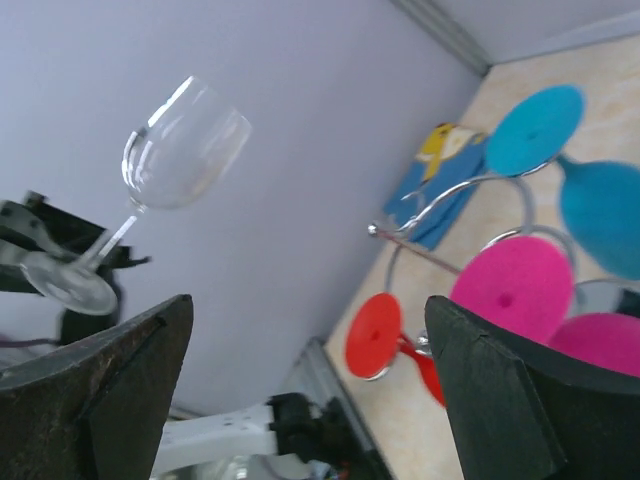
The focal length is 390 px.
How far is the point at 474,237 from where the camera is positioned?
63.4 cm

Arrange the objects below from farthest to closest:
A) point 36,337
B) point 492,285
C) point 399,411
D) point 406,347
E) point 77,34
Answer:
point 36,337 → point 77,34 → point 399,411 → point 406,347 → point 492,285

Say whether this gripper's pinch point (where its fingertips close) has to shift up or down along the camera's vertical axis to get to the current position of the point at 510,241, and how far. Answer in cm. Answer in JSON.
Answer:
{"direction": "up", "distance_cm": 2.1}

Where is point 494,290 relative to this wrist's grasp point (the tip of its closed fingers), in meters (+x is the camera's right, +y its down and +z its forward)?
(0.102, 0.007, 0.071)

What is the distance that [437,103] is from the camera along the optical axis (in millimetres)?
866

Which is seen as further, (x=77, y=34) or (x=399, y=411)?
(x=77, y=34)

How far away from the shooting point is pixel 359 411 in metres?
0.68

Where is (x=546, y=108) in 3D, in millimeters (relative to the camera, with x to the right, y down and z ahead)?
(165, -98, 283)

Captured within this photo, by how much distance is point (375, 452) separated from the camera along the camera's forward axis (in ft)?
1.98

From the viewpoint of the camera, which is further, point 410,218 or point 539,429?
point 410,218

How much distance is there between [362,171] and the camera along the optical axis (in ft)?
2.83

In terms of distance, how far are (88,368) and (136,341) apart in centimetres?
2.1

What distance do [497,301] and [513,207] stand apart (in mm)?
435

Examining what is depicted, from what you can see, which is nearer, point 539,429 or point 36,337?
point 539,429

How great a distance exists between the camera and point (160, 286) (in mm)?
814

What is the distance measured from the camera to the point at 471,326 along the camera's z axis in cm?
10.7

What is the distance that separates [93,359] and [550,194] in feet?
1.97

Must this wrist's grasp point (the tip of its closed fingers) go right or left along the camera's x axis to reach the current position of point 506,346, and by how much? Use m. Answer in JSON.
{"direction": "right", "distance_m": 0.048}

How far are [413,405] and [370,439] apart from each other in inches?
4.08

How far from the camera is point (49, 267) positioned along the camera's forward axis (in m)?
0.30

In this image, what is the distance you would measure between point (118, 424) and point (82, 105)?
2.484 ft

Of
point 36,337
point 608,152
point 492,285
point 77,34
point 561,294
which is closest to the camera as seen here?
point 561,294

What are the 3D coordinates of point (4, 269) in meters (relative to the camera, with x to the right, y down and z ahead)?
(-0.278, 0.023, 0.341)

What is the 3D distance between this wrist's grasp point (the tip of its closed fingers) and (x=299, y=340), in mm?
824

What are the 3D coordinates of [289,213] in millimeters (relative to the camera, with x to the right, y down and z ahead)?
(-65, -64, 846)

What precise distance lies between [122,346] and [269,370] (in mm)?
901

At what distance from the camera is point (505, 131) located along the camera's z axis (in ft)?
1.01
